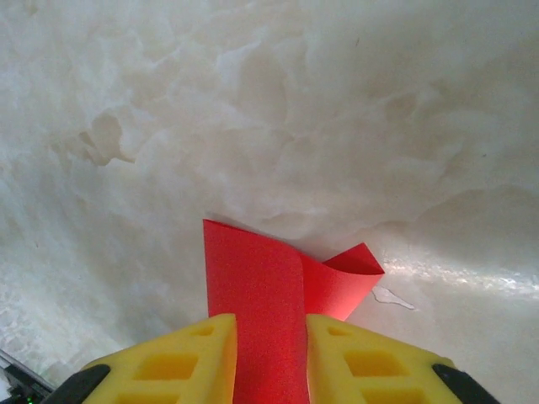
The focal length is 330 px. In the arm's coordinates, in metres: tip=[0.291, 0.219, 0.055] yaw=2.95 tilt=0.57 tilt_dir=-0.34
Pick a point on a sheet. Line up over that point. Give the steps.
Sheet: pixel (253, 269)
Going straight down, the gripper lands at: (333, 260)
Offset right in the picture ~ -0.038 m
Offset up in the picture ~ -0.015 m
Picture right, in the arm's axes = (cos(yaw), sin(yaw)) = (cos(2.95), sin(2.95)) = (-0.982, 0.190)
Picture up, in the arm's axes = (-sin(yaw), cos(yaw)) = (-0.190, -0.982)
Move = offset right * picture right + offset up * picture up = -0.038 * (-0.982, 0.190) + (-0.015) * (-0.190, -0.982) = (0.040, 0.008) m
New position = tip + move = (0.291, 0.219) + (0.040, 0.008) = (0.331, 0.227) m
Distance to move = sqrt(0.040**2 + 0.008**2) = 0.041 m
Lined up already (within 0.02 m)? 0.041 >= 0.02, so no
